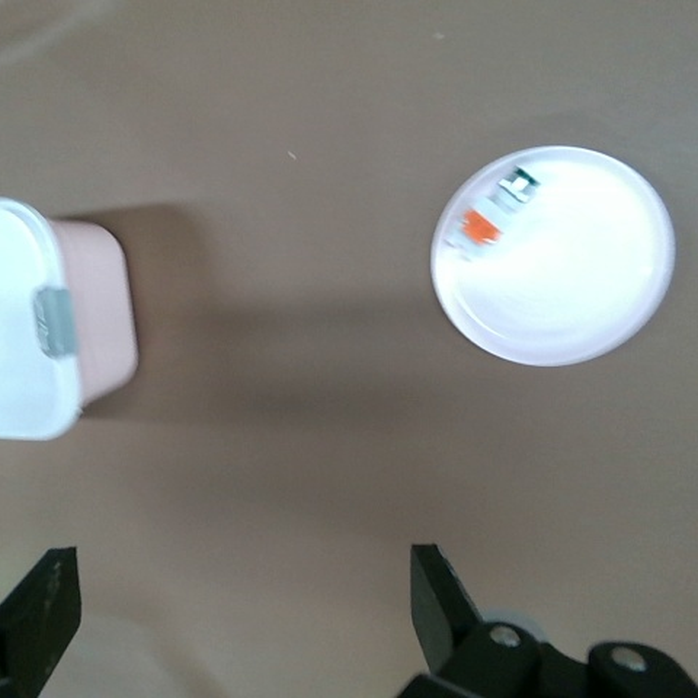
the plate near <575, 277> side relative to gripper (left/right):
Right
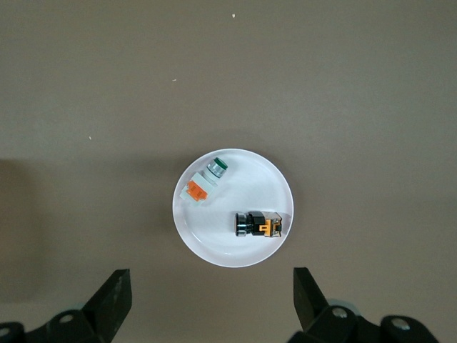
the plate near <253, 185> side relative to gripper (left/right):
Right
